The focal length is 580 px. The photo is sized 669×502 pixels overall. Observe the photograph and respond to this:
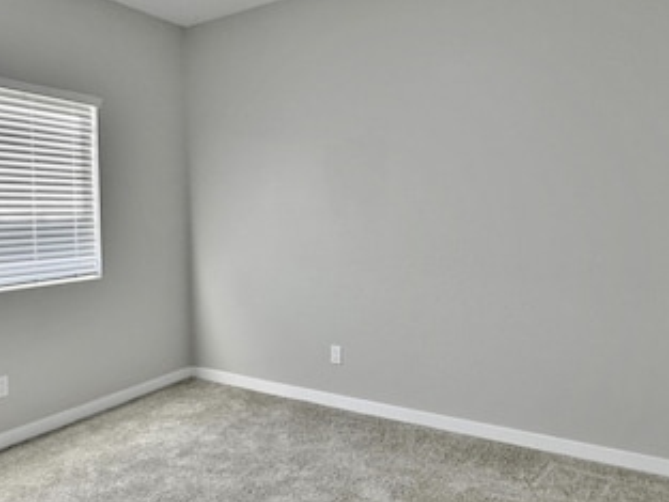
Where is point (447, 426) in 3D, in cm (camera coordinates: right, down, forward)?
(61, 100, 362)

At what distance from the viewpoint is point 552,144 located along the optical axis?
322 centimetres

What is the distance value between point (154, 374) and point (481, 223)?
2455 millimetres

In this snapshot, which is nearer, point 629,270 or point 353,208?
point 629,270

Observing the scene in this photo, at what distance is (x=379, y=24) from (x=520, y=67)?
0.88 m

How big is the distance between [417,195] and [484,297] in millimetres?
685

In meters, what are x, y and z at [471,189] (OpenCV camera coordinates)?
(0.73, -0.36, 3.44)

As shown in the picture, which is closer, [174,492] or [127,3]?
[174,492]

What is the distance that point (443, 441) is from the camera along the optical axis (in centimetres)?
347

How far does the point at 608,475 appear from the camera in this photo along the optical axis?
3.12 metres

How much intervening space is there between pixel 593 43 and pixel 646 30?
22cm

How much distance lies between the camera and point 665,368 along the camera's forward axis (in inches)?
123

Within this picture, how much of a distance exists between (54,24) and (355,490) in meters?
3.09

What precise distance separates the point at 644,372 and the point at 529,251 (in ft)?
2.49

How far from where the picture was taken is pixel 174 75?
13.8 feet

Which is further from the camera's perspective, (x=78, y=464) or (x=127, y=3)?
(x=127, y=3)

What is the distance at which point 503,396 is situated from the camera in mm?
3474

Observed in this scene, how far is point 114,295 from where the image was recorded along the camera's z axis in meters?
3.75

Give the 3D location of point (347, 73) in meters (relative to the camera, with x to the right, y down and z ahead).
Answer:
(0.05, -1.13, 3.72)

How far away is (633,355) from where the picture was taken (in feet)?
10.4

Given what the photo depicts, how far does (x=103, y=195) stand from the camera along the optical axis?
367 cm
